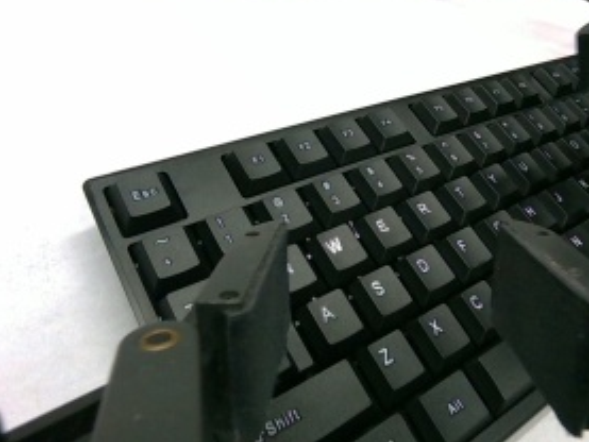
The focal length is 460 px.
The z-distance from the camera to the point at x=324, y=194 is 15.7 cm.
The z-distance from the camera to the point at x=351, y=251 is 14.7 cm.
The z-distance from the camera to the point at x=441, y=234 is 16.2 cm.
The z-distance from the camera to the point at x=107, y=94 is 19.8 cm.
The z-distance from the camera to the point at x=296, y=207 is 15.3 cm.
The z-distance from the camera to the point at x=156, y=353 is 6.8 cm.
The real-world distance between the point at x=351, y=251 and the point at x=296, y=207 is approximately 2.3 cm.
